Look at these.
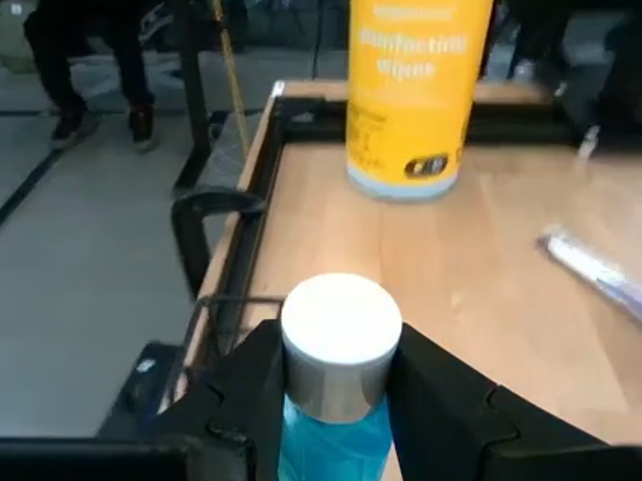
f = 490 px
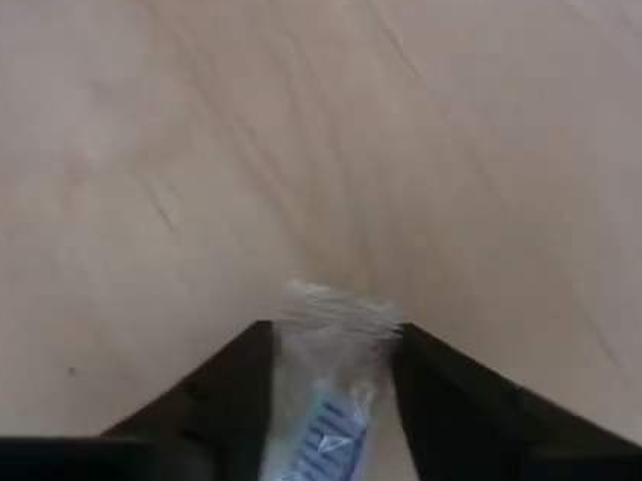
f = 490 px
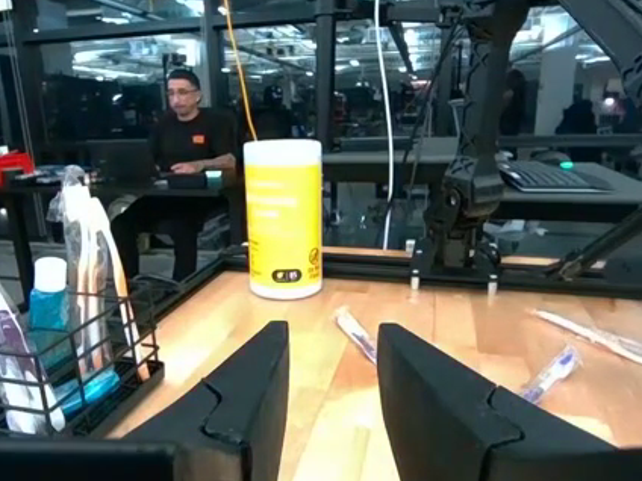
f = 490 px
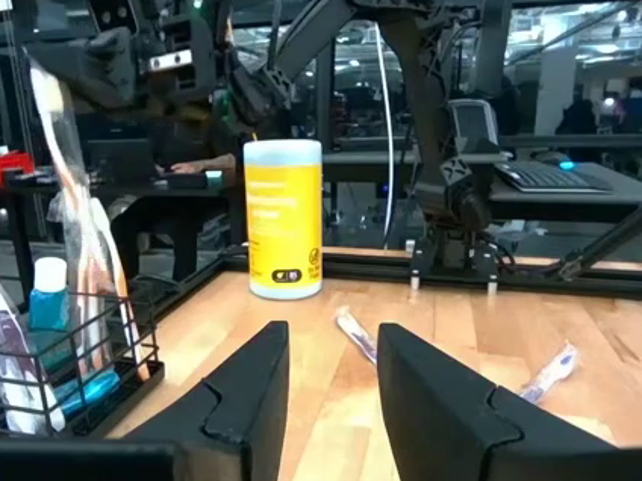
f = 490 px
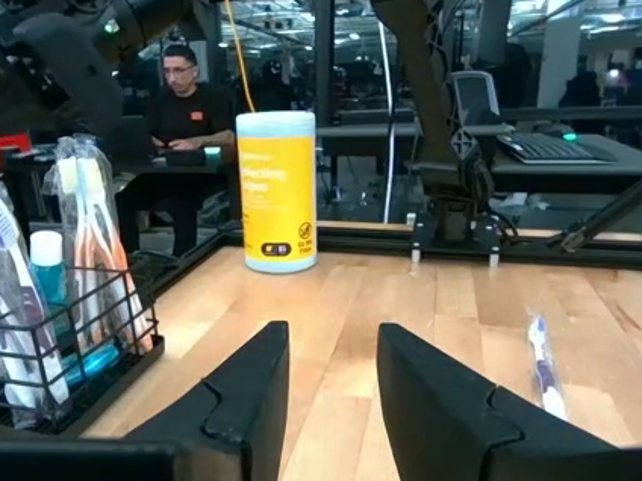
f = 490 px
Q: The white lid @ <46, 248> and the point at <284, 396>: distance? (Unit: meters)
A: approx. 0.360m
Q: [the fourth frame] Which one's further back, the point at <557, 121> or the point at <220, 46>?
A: the point at <557, 121>
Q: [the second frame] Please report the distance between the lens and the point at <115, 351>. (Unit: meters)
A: approx. 0.108m
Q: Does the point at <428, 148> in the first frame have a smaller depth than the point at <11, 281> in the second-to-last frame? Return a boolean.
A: true
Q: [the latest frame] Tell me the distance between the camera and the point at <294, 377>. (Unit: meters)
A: approx. 0.438m
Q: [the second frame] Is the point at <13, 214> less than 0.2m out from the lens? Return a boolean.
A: true
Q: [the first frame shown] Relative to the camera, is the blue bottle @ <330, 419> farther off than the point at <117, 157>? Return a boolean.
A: false
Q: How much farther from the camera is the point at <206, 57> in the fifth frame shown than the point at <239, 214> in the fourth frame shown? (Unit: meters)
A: 1.019m
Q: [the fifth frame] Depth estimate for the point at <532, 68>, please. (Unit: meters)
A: approx. 3.481m
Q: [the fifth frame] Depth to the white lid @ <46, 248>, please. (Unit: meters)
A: approx. 0.378m
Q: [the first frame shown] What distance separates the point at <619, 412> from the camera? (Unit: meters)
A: approx. 0.289m
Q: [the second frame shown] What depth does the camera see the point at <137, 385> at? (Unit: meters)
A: approx. 0.108m
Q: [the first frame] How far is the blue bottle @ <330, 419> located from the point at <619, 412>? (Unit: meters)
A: approx. 0.265m
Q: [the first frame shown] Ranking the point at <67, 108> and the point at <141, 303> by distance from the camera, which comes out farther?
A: the point at <67, 108>
